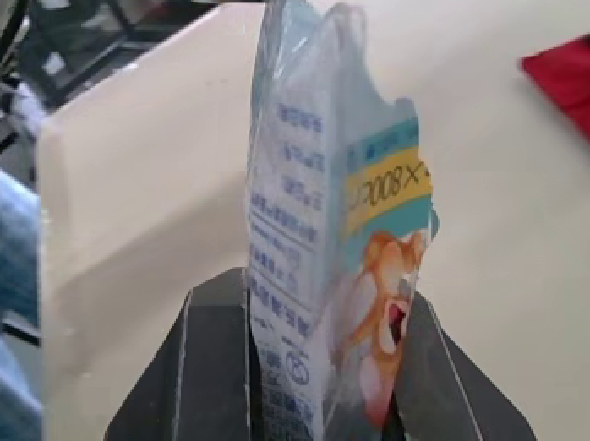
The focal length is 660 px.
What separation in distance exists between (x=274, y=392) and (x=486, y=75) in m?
0.337

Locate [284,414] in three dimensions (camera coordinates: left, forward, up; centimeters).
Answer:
(0.1, 6.4, -1.9)

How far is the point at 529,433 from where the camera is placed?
6.6cm

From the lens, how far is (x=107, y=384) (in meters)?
0.314

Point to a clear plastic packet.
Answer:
(327,235)

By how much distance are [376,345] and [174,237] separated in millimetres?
340

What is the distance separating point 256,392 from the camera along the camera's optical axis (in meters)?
0.065

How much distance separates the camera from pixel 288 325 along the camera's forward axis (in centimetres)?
6.3

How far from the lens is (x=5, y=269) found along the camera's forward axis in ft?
2.726

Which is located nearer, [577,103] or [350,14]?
[350,14]

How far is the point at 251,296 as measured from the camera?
0.221 feet

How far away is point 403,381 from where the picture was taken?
68mm

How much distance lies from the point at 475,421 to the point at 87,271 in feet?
1.230

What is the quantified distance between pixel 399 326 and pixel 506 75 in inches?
12.86

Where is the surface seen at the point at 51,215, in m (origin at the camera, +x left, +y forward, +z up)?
(0.192, 0.508, 0.004)

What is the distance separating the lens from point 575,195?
0.907 feet
